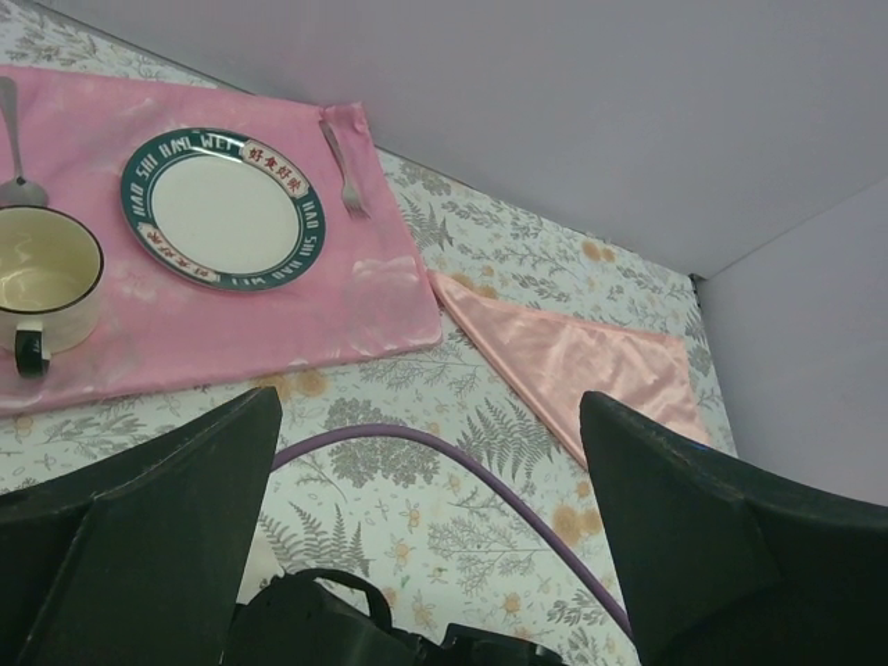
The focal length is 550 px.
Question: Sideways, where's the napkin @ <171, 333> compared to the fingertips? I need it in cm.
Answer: 23.3 centimeters to the left

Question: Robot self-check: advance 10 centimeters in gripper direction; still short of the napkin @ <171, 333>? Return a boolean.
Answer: True

